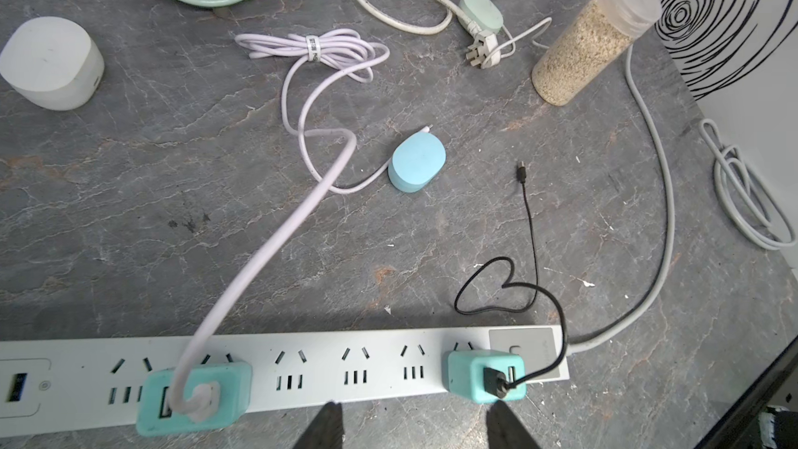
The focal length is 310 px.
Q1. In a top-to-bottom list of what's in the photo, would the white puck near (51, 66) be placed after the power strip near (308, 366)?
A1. no

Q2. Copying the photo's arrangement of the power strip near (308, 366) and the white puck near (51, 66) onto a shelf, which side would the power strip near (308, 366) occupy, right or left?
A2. right

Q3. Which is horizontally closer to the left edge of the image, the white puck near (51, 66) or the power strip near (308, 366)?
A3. the white puck

